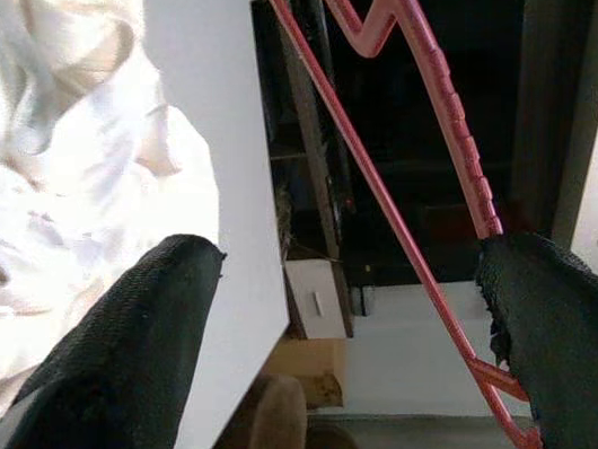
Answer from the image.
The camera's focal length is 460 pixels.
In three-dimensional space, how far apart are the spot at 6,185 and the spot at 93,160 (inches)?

Around 1.4 in, point to point.

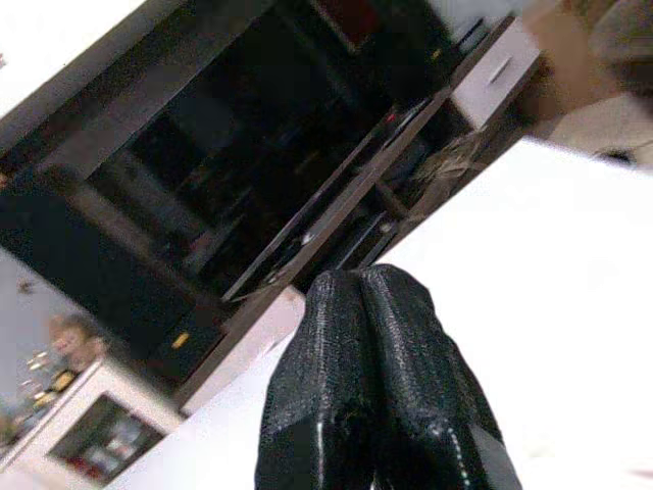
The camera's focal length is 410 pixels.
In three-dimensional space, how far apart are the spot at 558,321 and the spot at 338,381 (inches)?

Around 12.0 in, point to point.

